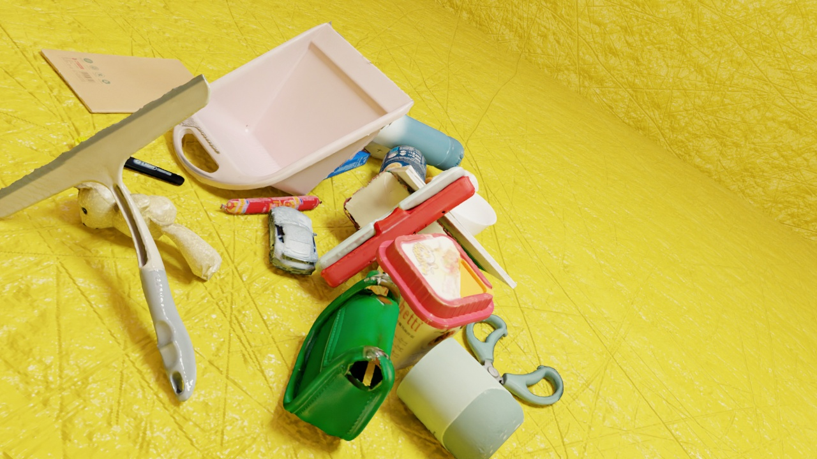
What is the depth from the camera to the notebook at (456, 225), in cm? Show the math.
Edges: (399, 168), (510, 287)
Actual size parallel to the image plane ~ 22.4 cm
Size in the image = sqrt((510 - 399)**2 + (287 - 168)**2) = 163 px
Focal length ~ 590 px
Depth = focal length * actual size / size in the image = 590 * 22.4 / 163 = 81.1 cm
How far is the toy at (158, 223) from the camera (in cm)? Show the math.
Edges: (78, 192), (222, 259)
Actual size parallel to the image plane ~ 15.9 cm
Size in the image = sqrt((222 - 78)**2 + (259 - 192)**2) = 159 px
Depth = focal length * actual size / size in the image = 590 * 15.9 / 159 = 59.0 cm
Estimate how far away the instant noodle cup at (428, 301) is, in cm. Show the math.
Edges: (398, 236), (415, 363)
Actual size parallel to the image plane ~ 13.8 cm
Size in the image = sqrt((415 - 398)**2 + (363 - 236)**2) = 128 px
Depth = focal length * actual size / size in the image = 590 * 13.8 / 128 = 63.6 cm
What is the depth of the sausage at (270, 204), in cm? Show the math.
Edges: (221, 207), (320, 202)
Actual size parallel to the image plane ~ 12.8 cm
Size in the image = sqrt((320 - 221)**2 + (207 - 202)**2) = 99 px
Depth = focal length * actual size / size in the image = 590 * 12.8 / 99 = 76.3 cm
